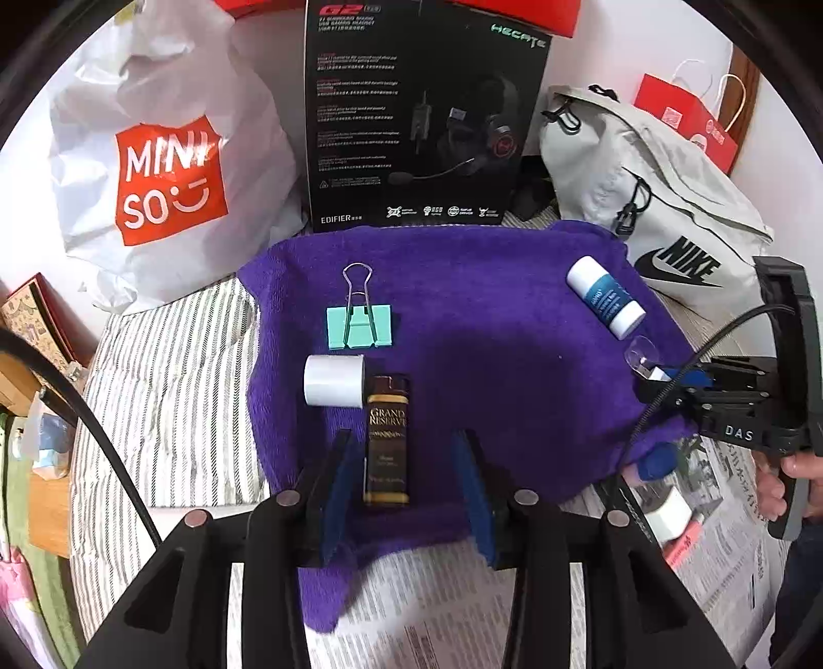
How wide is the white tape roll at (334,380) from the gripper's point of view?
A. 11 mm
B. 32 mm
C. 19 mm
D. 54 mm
B. 32 mm
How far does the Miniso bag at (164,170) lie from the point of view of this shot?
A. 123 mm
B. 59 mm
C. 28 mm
A. 123 mm
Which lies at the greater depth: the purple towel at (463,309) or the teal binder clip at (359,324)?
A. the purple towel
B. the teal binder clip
A. the purple towel
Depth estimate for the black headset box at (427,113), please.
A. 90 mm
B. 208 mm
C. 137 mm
B. 208 mm
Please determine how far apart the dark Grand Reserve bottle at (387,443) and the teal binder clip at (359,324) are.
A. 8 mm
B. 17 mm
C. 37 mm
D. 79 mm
D. 79 mm
